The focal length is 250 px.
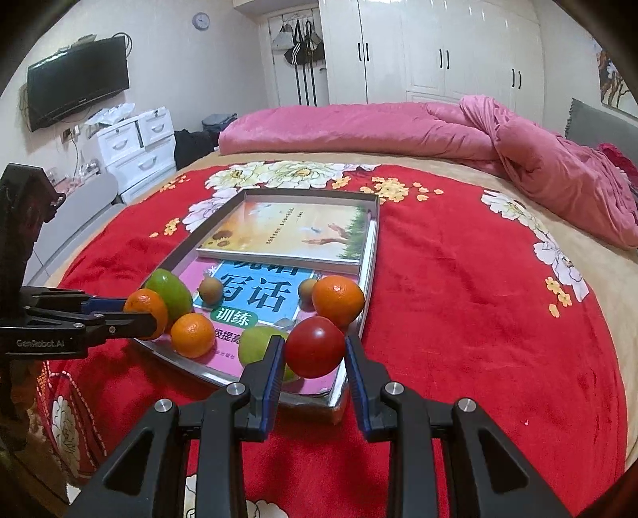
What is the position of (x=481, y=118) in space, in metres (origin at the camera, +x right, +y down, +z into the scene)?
(0.543, -0.526, 0.534)

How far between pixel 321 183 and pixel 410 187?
161 millimetres

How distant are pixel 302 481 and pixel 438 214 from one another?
13.78 inches

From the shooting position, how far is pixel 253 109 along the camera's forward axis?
2501mm

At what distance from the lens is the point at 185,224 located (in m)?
0.356

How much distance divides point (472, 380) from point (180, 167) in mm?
1794

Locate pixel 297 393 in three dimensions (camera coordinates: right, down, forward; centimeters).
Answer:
(-1.4, 8.1, 16.0)

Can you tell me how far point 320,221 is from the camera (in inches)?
12.81

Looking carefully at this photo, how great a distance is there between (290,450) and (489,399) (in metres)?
0.150

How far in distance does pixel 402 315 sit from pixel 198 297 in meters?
0.207

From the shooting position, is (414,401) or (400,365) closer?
(414,401)

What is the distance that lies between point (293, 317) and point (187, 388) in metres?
0.114

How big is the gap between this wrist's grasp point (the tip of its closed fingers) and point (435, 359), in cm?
10.4

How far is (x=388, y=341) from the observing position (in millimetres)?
188

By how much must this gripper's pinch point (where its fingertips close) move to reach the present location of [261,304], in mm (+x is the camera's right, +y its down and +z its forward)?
(-53, -12, 100)

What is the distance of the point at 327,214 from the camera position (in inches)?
13.31

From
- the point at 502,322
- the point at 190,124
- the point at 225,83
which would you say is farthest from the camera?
the point at 225,83

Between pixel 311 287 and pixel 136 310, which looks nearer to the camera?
pixel 136 310

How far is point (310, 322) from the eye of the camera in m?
0.116

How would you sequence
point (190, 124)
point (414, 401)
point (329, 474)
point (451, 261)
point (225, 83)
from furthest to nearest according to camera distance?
1. point (225, 83)
2. point (190, 124)
3. point (451, 261)
4. point (329, 474)
5. point (414, 401)

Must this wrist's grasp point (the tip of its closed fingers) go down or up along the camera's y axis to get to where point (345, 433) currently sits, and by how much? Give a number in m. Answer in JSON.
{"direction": "down", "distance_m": 0.066}

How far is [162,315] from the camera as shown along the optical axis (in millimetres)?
167

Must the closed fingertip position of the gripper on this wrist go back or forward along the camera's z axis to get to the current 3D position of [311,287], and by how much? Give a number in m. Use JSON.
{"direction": "forward", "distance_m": 0.086}

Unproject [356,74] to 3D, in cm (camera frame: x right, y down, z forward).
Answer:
(40.6, -209.4, 182.9)

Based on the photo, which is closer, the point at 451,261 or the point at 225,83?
the point at 451,261

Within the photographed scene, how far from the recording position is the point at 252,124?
2.370ft

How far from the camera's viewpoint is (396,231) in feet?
0.995
